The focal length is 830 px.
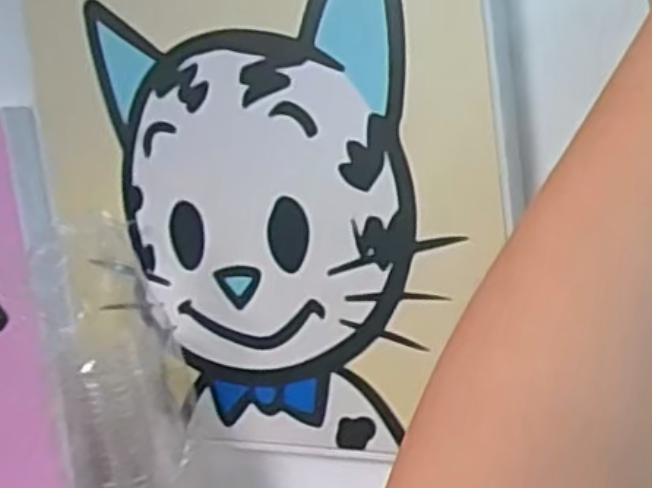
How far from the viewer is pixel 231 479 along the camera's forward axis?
0.65m

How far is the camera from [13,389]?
80.9 centimetres

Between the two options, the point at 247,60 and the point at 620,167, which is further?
the point at 247,60

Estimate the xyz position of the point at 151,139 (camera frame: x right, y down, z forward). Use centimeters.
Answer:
(-12.3, -7.6, 63.3)

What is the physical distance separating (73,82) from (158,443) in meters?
0.28

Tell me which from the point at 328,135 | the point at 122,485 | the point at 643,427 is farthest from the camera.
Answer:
the point at 122,485

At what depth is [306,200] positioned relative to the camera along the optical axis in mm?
568

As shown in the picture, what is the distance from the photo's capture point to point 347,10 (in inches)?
20.50

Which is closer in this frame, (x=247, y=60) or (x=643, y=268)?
(x=643, y=268)

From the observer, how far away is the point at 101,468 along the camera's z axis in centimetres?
60.7

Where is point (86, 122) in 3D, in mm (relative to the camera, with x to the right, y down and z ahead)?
(-180, -95, 686)

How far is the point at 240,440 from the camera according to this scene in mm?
648

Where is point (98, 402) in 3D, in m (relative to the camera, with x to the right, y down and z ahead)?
(-0.151, 0.108, 0.604)

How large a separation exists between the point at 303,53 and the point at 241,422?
0.28 m

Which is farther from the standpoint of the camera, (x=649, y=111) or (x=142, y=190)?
(x=142, y=190)

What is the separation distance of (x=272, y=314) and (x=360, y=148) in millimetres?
142

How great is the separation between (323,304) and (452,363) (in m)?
0.38

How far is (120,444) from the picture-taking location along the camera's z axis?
0.60m

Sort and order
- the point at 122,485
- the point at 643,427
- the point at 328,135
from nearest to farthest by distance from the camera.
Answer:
the point at 643,427, the point at 328,135, the point at 122,485

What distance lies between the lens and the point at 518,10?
19.29 inches

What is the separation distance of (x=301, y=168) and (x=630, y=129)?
0.38 m

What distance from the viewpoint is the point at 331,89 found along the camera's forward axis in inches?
21.32

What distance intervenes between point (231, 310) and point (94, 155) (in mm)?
175
